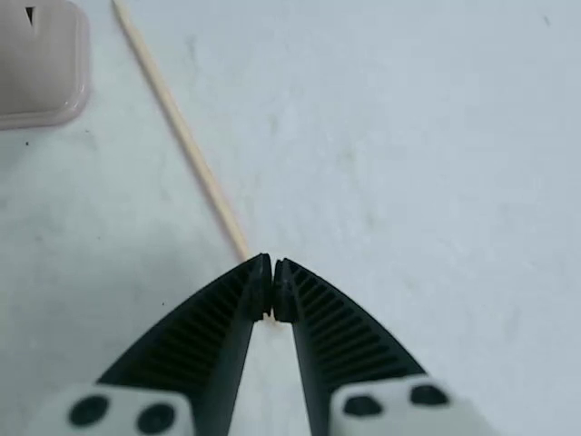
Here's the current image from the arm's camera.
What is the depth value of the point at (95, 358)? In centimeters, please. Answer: roughly 17.8 centimeters
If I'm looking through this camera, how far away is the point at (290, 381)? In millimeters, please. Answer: roughly 179 millimeters
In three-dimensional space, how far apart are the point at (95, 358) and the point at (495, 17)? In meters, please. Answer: roughly 0.265 meters
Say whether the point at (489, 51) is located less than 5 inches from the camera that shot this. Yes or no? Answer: no
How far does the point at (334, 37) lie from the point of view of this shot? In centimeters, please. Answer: roughly 22.1 centimeters
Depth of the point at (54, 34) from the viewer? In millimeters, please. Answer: roughly 178 millimeters
